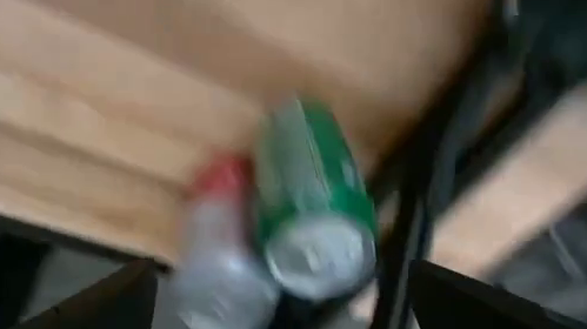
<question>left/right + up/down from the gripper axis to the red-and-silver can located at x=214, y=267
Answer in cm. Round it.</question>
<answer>Shift 3 cm left and 5 cm down.</answer>
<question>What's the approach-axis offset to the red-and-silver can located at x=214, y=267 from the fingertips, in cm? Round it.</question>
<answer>Roughly 10 cm ahead of the tips.</answer>
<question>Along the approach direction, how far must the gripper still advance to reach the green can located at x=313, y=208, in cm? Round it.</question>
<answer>8 cm in the pointing direction.</answer>
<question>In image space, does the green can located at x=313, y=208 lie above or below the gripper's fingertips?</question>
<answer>The green can located at x=313, y=208 appears above the gripper's fingertips in the picture.</answer>
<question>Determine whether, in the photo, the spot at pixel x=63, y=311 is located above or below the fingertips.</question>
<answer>In the photo, the spot at pixel x=63, y=311 is below the fingertips.</answer>
